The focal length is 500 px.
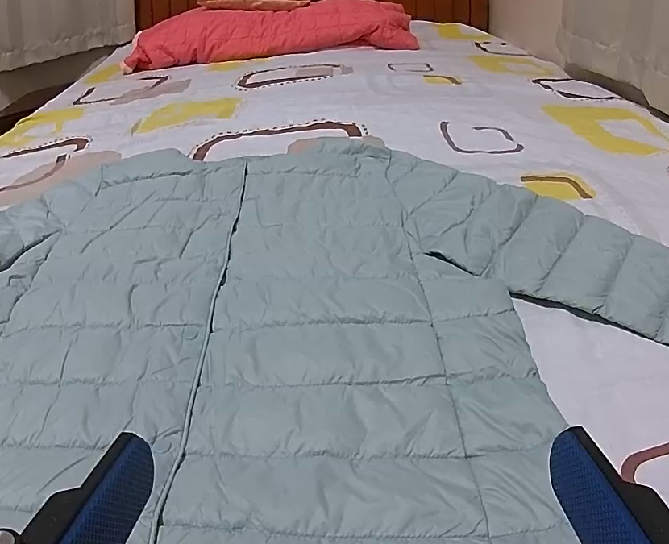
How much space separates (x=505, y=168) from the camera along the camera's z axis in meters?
0.574

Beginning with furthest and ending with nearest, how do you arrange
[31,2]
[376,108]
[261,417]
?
1. [31,2]
2. [376,108]
3. [261,417]

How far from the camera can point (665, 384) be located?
271 millimetres

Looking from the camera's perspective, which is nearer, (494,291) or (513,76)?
(494,291)

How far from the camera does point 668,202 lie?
1.631ft

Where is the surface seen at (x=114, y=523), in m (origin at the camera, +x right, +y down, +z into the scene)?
(-0.045, 0.049, 0.083)

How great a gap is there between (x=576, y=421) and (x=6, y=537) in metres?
0.282

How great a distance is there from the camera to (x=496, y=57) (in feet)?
4.165

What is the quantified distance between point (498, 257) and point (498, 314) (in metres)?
0.081

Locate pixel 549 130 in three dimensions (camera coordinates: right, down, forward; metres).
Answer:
(0.335, -0.226, 0.706)

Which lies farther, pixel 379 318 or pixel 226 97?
pixel 226 97

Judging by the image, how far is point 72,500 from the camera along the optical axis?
0.251ft

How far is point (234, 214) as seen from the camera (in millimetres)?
455

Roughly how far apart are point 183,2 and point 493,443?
1.929 meters

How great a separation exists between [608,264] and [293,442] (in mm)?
293

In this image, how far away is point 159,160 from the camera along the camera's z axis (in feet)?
1.792

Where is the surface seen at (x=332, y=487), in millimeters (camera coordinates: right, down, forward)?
(-2, 103, 220)

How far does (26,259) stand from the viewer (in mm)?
389

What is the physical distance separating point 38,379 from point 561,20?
1426 mm

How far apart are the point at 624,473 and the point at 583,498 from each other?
0.184 meters

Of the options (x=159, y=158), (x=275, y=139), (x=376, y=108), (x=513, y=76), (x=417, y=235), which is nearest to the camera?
(x=417, y=235)

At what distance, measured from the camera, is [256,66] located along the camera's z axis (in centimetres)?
117.6

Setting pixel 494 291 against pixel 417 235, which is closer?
pixel 494 291
